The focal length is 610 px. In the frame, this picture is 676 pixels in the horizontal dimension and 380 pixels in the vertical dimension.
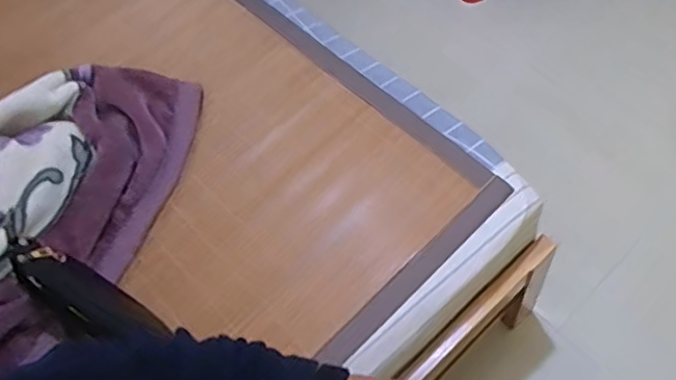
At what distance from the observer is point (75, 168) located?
3.925ft

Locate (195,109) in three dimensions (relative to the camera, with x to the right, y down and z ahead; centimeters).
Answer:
(-28.9, -16.5, 127.7)

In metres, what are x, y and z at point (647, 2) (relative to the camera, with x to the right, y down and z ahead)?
(1.054, -0.638, 1.940)

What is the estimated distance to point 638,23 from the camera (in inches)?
74.81

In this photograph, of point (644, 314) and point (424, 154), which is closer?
point (424, 154)

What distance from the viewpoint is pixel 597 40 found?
6.280 feet

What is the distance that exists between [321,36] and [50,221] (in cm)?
64.9

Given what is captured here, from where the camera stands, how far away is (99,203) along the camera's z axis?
3.890 feet

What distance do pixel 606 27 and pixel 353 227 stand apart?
52.83 inches

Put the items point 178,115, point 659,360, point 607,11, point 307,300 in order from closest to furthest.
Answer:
1. point 307,300
2. point 178,115
3. point 659,360
4. point 607,11

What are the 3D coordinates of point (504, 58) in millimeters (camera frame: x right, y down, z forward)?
(558, -438, 1959)

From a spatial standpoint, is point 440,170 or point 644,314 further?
point 644,314

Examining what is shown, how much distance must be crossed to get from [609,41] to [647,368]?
3.389 feet

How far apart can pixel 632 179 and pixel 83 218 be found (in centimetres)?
152.0

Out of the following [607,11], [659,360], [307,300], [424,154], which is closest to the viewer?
[307,300]

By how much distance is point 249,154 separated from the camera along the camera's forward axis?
1.230 m

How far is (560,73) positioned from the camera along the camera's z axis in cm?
190.8

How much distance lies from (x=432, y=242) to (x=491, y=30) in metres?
1.189

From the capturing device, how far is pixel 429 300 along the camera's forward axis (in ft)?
3.350

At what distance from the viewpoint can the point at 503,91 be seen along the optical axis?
6.368 ft

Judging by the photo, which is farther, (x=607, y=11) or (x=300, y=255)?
(x=607, y=11)

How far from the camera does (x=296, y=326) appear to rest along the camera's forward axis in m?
1.021

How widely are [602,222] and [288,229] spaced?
116.7 centimetres
